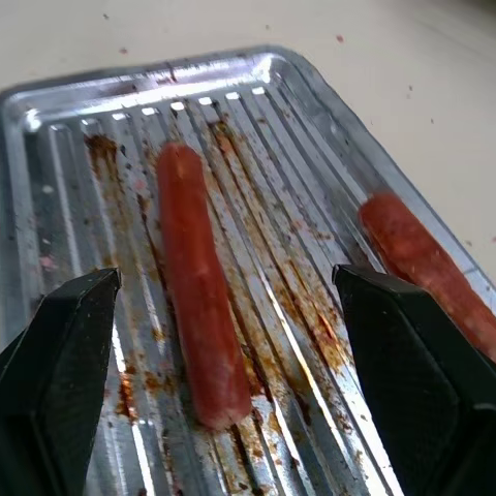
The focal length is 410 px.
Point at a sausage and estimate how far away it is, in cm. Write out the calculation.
Position in the image: (193, 271)
Edges: (170, 291), (224, 279)
Size in the image = √((224 − 170)² + (291 − 279)²) = 55 px
True size ≈ 1.7 cm
Depth = focal length × true size / size in the image = 410 × 1.7 / 55 = 12.7 cm
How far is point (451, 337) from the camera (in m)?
0.063
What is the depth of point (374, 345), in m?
0.080
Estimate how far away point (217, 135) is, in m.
0.171
